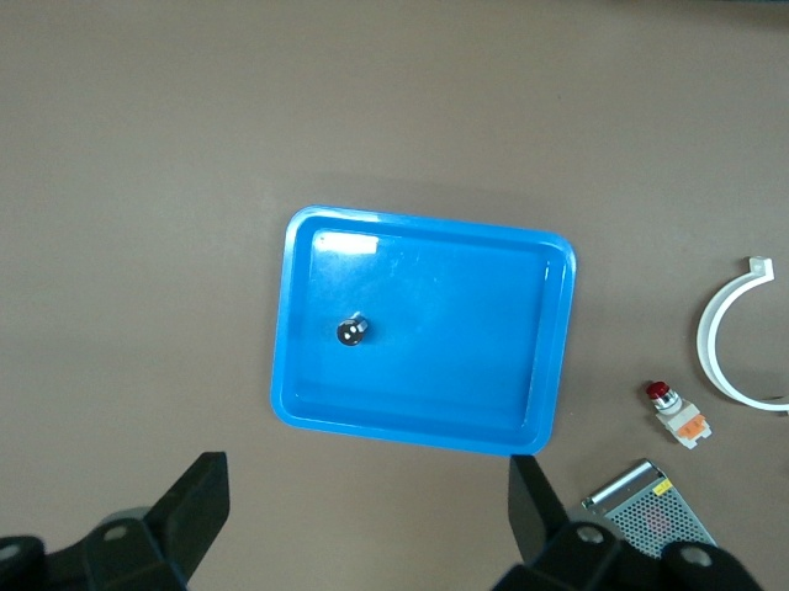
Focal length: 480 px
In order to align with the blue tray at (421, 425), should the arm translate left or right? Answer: right
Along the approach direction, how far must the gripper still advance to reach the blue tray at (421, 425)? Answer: 40.5 cm
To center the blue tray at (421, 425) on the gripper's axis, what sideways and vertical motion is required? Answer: 3.7 cm right and 12.5 cm down
